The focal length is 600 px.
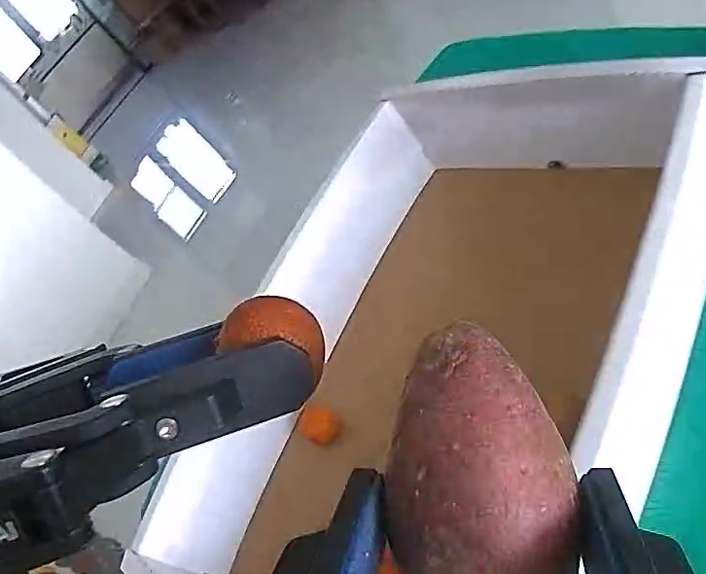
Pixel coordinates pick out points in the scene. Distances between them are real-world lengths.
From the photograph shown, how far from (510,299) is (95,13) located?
5.438m

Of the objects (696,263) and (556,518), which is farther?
(696,263)

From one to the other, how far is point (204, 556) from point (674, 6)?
5.903 feet

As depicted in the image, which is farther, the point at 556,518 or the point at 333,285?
the point at 333,285

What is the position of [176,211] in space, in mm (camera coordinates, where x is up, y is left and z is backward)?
(344, 812, -2637)

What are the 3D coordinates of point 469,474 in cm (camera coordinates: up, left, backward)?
(-2.9, -1.7, -8.8)

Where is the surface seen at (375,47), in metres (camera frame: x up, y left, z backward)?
(1.019, -0.063, -2.411)

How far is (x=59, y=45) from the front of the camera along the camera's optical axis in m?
4.621

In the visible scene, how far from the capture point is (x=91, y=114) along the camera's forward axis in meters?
4.841

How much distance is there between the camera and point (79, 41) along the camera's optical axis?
461.0 centimetres

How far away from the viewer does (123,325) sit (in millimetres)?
2278

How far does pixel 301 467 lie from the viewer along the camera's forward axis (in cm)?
47.4

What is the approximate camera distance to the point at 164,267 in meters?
2.399

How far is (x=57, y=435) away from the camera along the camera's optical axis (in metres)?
0.103

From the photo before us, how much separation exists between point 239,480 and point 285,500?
41 mm

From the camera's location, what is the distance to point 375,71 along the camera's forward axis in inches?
89.61

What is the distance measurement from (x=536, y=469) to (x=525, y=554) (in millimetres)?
14

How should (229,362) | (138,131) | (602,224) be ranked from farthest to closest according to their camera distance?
(138,131) > (602,224) > (229,362)

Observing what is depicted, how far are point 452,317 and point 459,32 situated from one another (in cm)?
188.9

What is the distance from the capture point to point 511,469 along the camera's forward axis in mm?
87

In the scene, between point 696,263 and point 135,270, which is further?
point 135,270

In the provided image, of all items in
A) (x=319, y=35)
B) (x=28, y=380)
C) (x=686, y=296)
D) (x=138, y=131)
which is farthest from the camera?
(x=138, y=131)

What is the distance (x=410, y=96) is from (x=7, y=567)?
50.1cm
